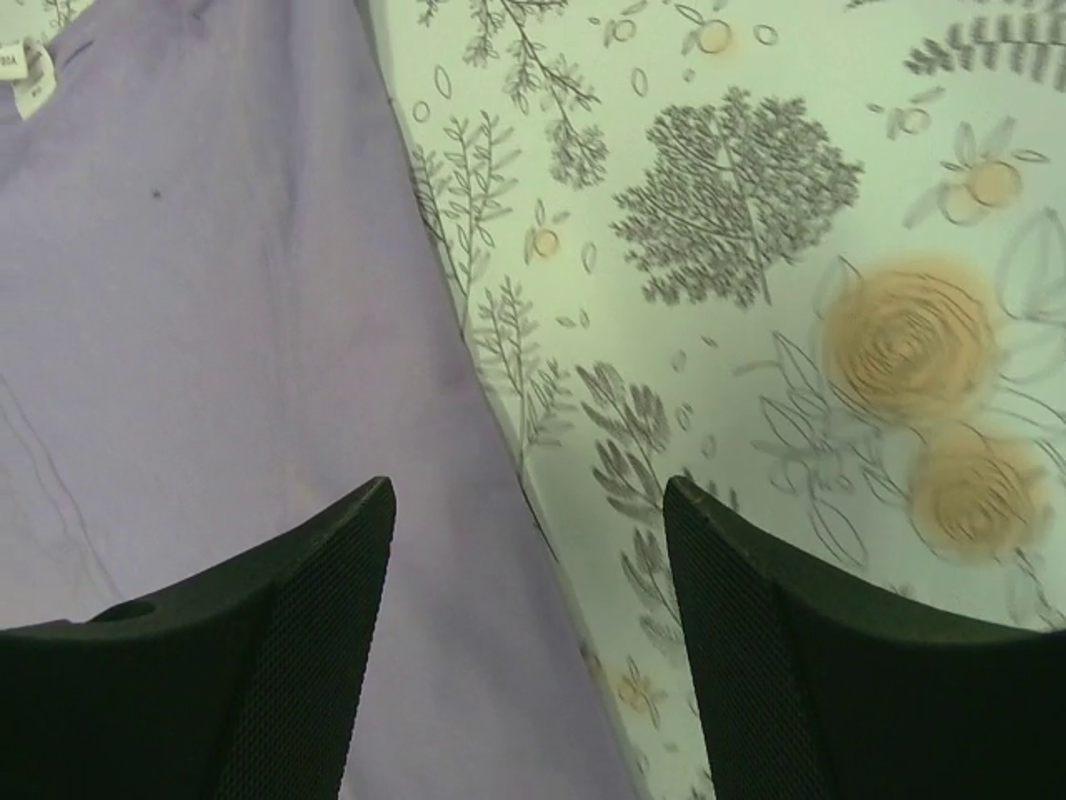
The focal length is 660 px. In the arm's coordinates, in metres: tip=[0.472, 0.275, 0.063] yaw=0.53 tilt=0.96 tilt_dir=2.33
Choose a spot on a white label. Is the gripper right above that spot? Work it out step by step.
White label: at (35, 90)
Going straight down, the gripper lands at: (574, 481)
Gap right in the image ≈ -0.226 m
Gap up in the image ≈ 0.153 m
Image right, in the arm's axes = (cos(yaw), sin(yaw)) = (cos(0.53), sin(0.53)) = (0.863, 0.506)
Image up, in the arm's axes = (-sin(yaw), cos(yaw)) = (-0.506, 0.863)
Move = gap right × image right + gap up × image up = -0.226 × (0.863, 0.506) + 0.153 × (-0.506, 0.863) = (-0.272, 0.018) m
Goal = tip + move = (0.472, 0.275) + (-0.272, 0.018) = (0.200, 0.293) m
Length of the move = √((-0.272)² + 0.018²) = 0.273 m
Lined up (within 0.02 m)? 0.273 ≥ 0.02, so no
